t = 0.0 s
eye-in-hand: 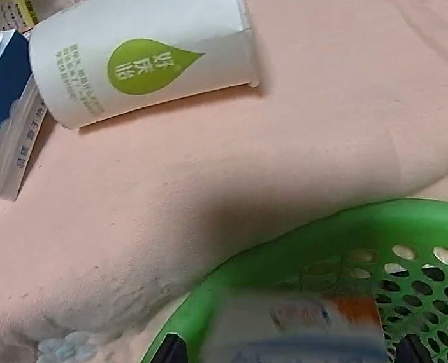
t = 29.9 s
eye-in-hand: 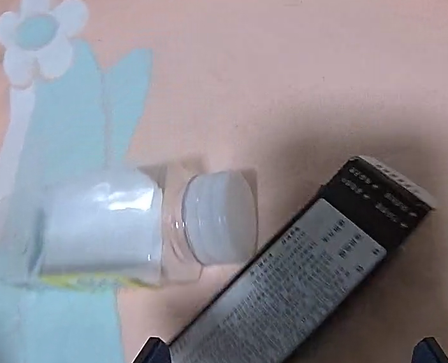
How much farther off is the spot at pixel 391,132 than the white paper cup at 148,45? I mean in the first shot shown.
21 millimeters
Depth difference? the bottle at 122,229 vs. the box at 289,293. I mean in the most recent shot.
77 millimeters
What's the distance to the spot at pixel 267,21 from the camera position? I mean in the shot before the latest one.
208 millimeters
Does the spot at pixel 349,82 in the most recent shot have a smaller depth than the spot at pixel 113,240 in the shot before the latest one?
no
